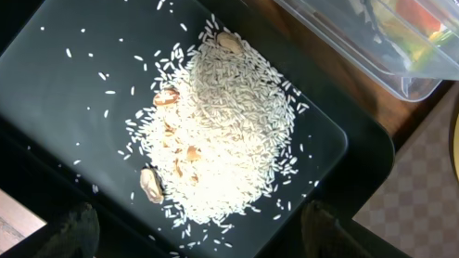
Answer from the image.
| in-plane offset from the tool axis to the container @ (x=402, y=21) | Right by 121 mm, up by 42 mm. |
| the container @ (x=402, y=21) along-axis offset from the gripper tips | 110 mm. |
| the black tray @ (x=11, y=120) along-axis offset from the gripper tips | 124 mm. |
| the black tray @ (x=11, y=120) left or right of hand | Left. |
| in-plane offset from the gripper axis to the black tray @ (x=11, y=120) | Left by 137 mm, down by 31 mm. |
